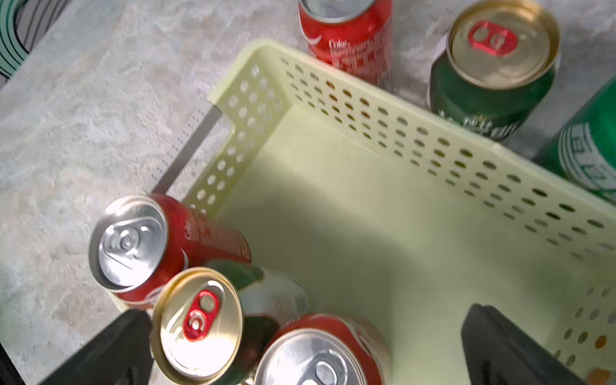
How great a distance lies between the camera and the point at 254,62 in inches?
9.94

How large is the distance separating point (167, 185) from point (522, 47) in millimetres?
248

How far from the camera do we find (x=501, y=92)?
0.174 meters

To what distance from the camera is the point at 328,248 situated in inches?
10.66

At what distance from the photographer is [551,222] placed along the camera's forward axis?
0.665ft

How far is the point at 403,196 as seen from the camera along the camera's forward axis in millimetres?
268

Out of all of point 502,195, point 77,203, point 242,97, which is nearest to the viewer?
point 502,195

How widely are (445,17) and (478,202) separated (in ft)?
0.616

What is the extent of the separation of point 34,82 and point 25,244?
0.238 metres

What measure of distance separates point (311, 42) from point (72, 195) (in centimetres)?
32.1

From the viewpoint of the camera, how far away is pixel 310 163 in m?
0.298

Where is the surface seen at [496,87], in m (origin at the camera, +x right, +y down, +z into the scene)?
(0.099, -0.052, 0.171)

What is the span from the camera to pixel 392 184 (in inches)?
10.75

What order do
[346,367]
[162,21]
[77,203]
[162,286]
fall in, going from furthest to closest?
[162,21], [77,203], [162,286], [346,367]

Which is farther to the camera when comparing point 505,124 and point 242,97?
point 242,97

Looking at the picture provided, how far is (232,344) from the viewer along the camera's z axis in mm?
154

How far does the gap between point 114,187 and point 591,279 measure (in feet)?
1.407

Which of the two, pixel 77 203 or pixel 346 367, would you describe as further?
pixel 77 203

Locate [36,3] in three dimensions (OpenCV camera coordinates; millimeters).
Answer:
(-413, -269, 477)

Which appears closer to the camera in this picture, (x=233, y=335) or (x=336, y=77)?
(x=233, y=335)

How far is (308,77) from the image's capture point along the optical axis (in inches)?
9.61

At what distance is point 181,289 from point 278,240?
0.121m

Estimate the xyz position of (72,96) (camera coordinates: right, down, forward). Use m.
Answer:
(-0.314, -0.120, 0.420)
